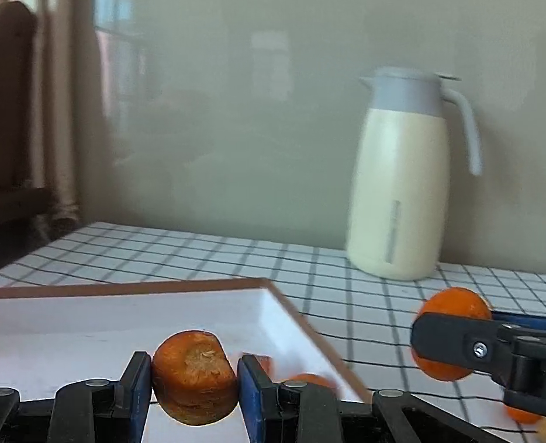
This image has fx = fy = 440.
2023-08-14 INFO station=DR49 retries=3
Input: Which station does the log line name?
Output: DR49
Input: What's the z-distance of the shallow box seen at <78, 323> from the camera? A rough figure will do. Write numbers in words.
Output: three hundred forty-five millimetres
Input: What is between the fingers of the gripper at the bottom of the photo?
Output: A round orange fruit
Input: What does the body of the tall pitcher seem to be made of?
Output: It seems to be made of plastic.
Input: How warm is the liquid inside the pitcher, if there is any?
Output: The photo can't show that.
